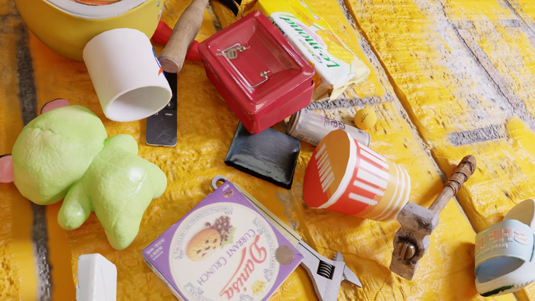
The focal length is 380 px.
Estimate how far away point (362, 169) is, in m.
0.528
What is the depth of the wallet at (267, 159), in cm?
61.0
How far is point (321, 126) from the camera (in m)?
0.627
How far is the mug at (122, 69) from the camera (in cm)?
53.3
